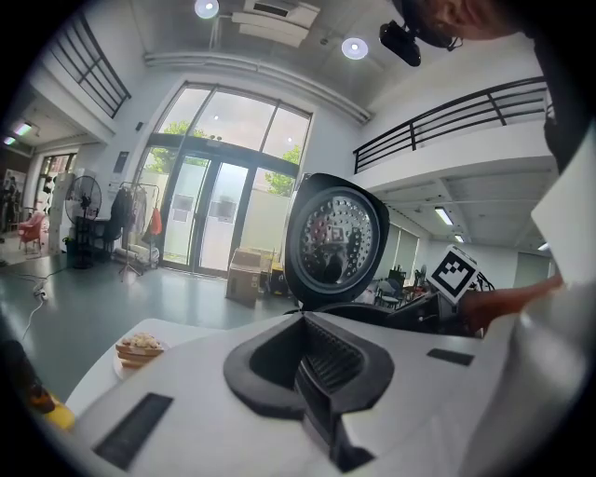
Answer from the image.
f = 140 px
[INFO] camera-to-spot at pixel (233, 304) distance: 1.82 meters
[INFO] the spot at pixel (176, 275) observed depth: 2.06 meters
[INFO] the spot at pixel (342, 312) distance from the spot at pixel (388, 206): 4.45 meters
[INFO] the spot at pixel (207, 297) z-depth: 1.76 meters
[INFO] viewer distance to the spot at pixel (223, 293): 2.05 meters
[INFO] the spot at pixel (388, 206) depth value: 3.71 meters
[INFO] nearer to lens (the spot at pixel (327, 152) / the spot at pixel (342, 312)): the spot at pixel (342, 312)
